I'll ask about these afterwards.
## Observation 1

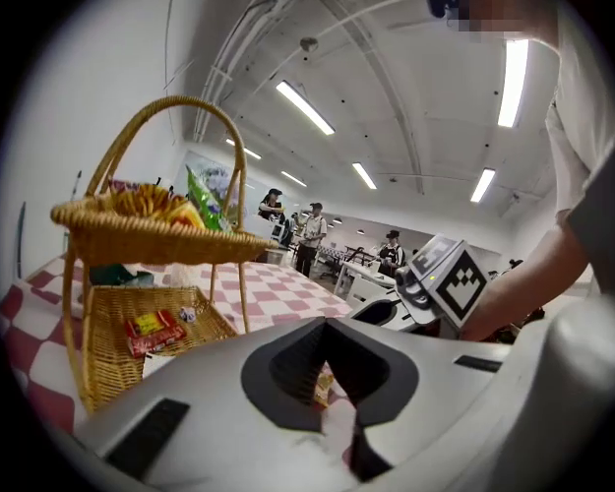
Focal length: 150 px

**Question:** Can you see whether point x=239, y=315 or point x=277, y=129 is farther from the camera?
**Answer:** Point x=277, y=129.

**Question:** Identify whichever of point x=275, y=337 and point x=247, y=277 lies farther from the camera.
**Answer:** Point x=247, y=277.

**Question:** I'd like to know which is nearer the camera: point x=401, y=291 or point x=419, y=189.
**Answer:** Point x=401, y=291.

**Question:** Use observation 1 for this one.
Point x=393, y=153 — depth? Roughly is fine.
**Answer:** 239 centimeters.

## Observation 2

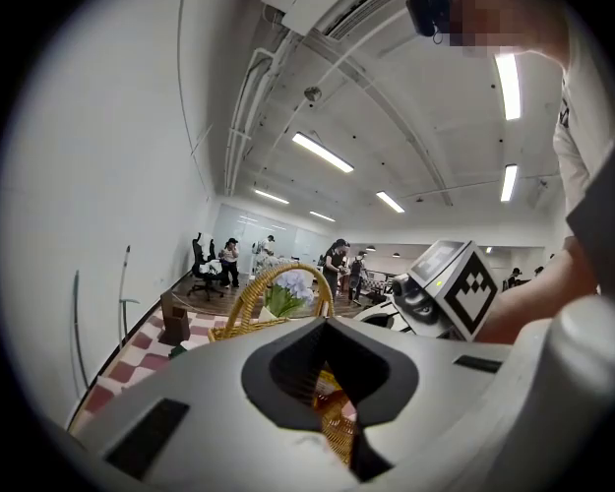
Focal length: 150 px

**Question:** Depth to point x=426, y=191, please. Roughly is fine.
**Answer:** 264 centimeters.

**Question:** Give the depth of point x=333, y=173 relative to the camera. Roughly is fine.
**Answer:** 315 centimeters.

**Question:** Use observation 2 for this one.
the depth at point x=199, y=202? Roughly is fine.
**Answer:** 256 centimeters.

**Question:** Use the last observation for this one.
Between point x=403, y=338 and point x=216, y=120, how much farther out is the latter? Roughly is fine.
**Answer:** 159 centimeters.

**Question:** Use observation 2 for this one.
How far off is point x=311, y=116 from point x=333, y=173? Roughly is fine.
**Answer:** 143 centimeters.

